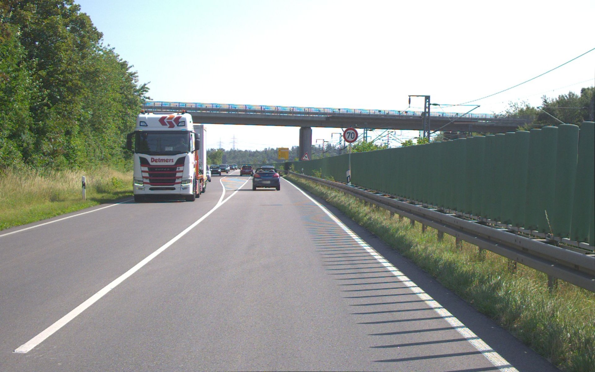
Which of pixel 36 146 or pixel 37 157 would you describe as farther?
pixel 37 157

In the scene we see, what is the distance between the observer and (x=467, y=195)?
17283 mm

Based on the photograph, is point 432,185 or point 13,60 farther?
point 13,60

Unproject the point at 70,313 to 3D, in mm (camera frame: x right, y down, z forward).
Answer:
(-2287, 1324, 10772)

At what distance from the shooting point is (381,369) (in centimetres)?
787

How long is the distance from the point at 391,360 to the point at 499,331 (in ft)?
6.04

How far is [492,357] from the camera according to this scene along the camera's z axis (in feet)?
27.4

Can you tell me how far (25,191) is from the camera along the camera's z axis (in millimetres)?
38621

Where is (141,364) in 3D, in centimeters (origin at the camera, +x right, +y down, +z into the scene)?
(-117, 137, 807)

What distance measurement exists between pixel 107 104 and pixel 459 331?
6011 cm

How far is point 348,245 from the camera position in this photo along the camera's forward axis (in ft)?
66.2

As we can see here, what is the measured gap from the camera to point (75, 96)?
165 feet

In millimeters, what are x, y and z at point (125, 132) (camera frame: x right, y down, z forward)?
(-12566, -3636, 78703)

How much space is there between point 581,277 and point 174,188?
116ft

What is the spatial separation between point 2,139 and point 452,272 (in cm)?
2790

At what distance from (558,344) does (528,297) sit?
2.50 m

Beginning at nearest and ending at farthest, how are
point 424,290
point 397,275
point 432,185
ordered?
point 424,290 < point 397,275 < point 432,185

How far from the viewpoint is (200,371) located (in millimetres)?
7801

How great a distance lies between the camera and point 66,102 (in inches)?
1929

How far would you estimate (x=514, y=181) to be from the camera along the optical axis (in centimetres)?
1385

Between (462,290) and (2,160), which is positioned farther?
(2,160)

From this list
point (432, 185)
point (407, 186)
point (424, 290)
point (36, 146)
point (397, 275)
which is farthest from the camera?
point (36, 146)

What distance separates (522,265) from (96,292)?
5.31 m
